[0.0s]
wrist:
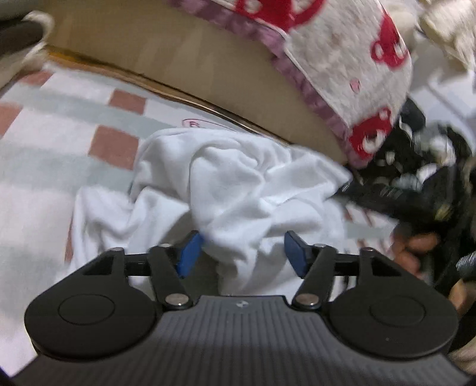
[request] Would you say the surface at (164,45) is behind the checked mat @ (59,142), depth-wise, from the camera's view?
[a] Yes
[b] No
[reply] [a]
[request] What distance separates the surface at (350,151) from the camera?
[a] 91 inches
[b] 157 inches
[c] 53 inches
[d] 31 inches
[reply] [d]
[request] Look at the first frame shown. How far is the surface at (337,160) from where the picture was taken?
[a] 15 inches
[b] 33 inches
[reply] [b]
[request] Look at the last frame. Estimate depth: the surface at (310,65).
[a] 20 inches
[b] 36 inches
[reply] [a]
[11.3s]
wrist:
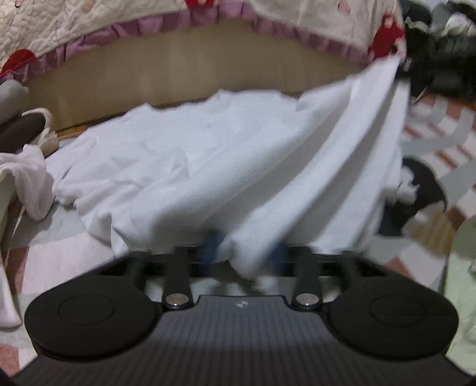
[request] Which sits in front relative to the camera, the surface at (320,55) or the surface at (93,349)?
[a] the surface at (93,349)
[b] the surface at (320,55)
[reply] [a]
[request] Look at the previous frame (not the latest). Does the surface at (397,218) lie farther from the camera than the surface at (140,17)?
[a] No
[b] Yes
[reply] [a]
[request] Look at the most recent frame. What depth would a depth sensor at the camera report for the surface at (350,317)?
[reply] 2 inches.
